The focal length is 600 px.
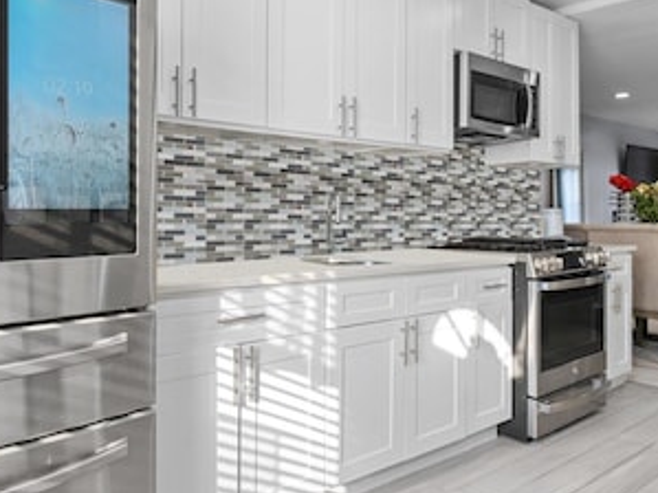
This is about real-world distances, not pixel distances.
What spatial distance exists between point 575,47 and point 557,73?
0.36m

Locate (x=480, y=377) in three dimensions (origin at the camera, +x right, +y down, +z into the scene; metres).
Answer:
(0.68, 0.59, 2.88)

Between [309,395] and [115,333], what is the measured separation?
0.94 metres

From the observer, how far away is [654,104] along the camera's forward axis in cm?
791

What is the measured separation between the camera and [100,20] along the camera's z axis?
1.31 metres

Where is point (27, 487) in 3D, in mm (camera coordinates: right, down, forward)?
(-618, 488, 1214)

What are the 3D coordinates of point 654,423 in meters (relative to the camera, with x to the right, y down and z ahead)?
(1.69, 0.92, 3.35)

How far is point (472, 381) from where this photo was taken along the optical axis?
2.82 m

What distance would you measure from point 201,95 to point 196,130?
262mm

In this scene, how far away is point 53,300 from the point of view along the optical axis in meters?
1.26

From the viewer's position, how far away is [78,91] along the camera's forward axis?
1.29m

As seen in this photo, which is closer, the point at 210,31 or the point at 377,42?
the point at 210,31

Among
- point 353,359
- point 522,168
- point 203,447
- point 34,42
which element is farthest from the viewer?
point 522,168

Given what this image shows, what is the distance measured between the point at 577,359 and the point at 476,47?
1.77m

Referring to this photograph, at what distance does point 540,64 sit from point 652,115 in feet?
19.6

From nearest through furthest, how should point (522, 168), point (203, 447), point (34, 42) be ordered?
point (34, 42) < point (203, 447) < point (522, 168)

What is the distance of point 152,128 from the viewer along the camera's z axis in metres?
1.43

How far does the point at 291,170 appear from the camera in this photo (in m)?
2.90

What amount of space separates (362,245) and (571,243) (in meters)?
1.20

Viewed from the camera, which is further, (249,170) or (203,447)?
(249,170)

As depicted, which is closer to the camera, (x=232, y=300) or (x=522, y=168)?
(x=232, y=300)

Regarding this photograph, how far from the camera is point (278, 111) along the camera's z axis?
2.44 metres

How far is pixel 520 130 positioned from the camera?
3602 mm
